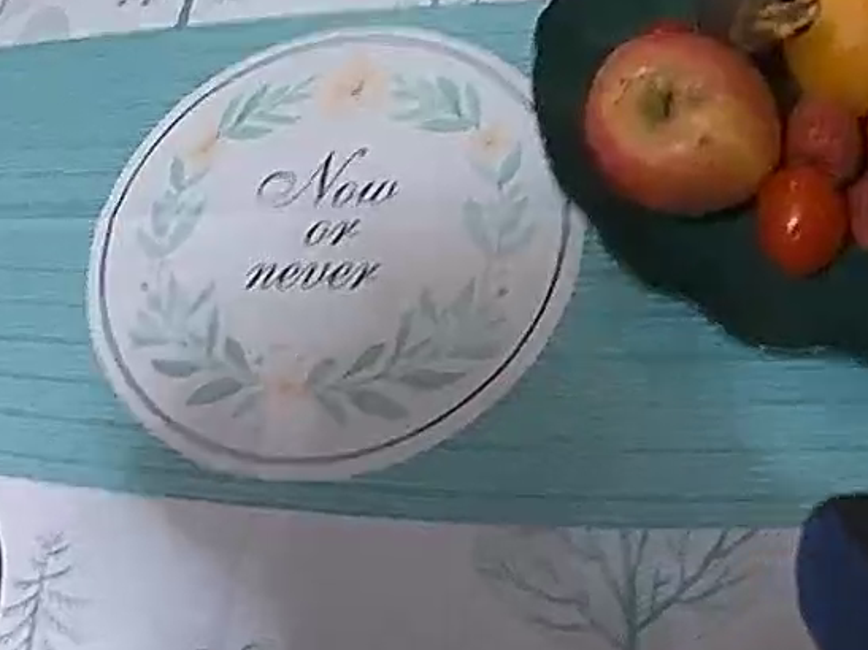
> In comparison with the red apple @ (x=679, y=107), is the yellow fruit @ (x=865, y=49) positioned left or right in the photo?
right
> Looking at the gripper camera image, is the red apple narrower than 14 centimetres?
yes
